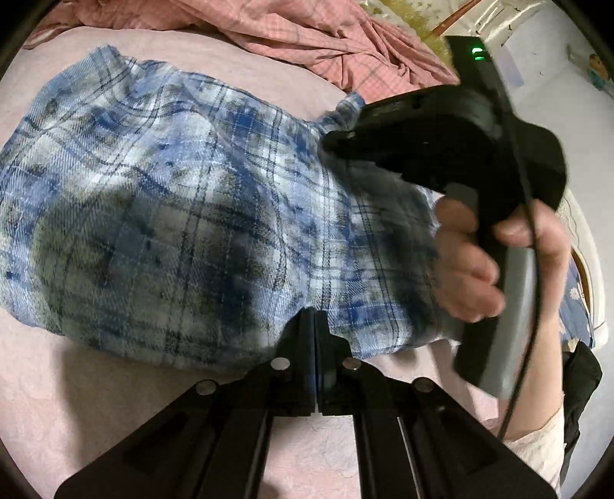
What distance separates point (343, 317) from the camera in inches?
5.12

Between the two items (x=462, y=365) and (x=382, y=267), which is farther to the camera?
(x=382, y=267)

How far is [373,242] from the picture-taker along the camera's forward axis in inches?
6.55

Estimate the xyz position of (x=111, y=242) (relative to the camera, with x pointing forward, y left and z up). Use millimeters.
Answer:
(61, 67, 5)

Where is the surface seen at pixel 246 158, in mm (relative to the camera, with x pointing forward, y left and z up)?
(119, 32, 53)

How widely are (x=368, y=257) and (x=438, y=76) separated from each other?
720 millimetres

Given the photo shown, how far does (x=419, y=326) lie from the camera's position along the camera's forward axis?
140 millimetres

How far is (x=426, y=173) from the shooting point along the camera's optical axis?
0.119m

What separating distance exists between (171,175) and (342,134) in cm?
12.9

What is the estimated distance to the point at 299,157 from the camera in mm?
147

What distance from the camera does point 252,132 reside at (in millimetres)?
129

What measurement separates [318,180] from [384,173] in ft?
0.258

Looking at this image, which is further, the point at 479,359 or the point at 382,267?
the point at 382,267

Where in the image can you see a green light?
[477, 53]

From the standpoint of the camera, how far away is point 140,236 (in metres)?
0.070

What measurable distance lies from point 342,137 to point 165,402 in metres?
0.192

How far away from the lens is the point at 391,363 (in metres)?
0.134

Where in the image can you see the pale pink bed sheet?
[95,376]

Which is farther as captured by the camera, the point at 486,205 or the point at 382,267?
the point at 382,267
